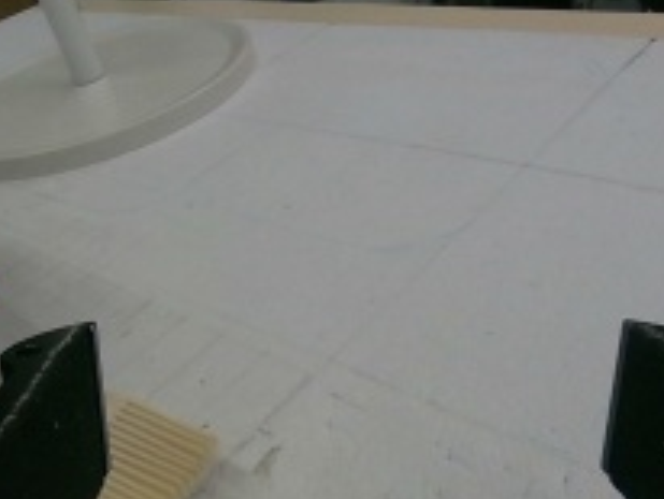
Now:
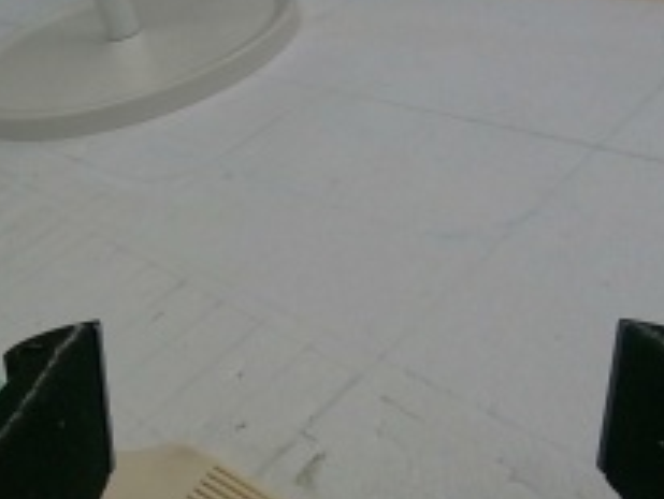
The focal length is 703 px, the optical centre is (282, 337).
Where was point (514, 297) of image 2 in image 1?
[450, 300]
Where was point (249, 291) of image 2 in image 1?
[210, 307]
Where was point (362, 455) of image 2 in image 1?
[314, 445]
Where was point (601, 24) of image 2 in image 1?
[530, 56]
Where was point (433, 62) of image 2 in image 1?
[378, 96]
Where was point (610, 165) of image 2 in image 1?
[537, 181]
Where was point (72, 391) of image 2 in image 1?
on the gripper
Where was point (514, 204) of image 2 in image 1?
[451, 219]
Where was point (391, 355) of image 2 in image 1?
[340, 357]
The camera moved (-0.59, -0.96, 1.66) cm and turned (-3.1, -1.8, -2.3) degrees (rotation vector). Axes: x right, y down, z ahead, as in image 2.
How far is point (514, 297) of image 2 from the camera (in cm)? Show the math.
Same point in image 1: (450, 300)
Lens distortion: small
With the camera's turn undone = (450, 300) rotated by (3.1, 1.8, 2.3) degrees = (476, 269)
Shift in x = 476 - 514 = -38 px
Pixels from centre = 476 - 282 = 194 px
Depth = (focal length * move right - pixels from centre * move ahead) / shift = (703 * (-0.59) - 194 * 1.66) / (-38) = (-414.77 - 322.04) / (-38) = -736.81 / (-38) = 19.4 cm
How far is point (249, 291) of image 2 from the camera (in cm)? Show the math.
Same point in image 1: (210, 307)
Lens distortion: small
With the camera's turn undone = (210, 307) rotated by (3.1, 1.8, 2.3) degrees = (234, 266)
Shift in y = 266 - 291 = -25 px
Pixels from centre = 266 - 337 = -71 px
Depth = (focal length * move down - pixels from centre * move ahead) / shift = (703 * (-0.96) - (-71) * 1.66) / (-25) = (-674.88 - (-117.86)) / (-25) = -557.02 / (-25) = 22.3 cm
